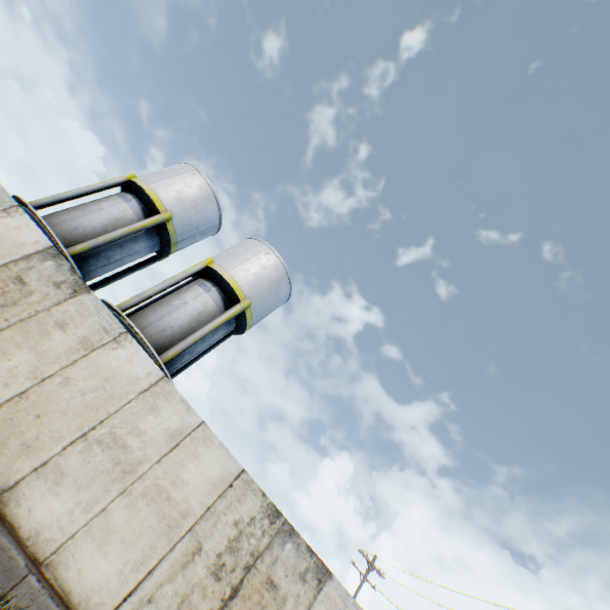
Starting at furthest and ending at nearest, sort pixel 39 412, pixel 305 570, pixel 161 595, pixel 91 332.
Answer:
pixel 91 332 > pixel 305 570 > pixel 39 412 > pixel 161 595

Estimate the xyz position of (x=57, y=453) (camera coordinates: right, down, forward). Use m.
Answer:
(-4.10, 2.45, 5.49)

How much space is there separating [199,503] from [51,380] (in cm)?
343

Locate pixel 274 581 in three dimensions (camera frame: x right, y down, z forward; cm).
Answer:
(-55, 485, 577)

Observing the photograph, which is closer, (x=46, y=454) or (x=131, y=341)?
(x=46, y=454)

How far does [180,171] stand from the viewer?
16896mm

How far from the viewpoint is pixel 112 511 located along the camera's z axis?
213 inches

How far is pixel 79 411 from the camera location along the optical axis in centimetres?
586

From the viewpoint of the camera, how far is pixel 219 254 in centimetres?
1614

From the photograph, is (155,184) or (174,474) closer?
(174,474)

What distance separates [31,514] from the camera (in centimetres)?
504

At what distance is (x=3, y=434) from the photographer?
535 centimetres

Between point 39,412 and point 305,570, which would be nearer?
point 39,412

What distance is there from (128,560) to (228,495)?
1.69 meters

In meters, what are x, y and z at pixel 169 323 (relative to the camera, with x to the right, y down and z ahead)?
(-5.56, 0.74, 13.48)

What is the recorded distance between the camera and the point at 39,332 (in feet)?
20.3

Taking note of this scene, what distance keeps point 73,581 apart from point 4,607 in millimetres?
758

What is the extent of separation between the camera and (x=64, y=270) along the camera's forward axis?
22.6 feet

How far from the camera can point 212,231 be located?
18581 mm

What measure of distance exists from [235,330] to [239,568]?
37.8 ft

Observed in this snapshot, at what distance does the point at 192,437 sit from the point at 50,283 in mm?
4195

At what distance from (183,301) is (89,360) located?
8.02m

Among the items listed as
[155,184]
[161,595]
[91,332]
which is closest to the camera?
[161,595]
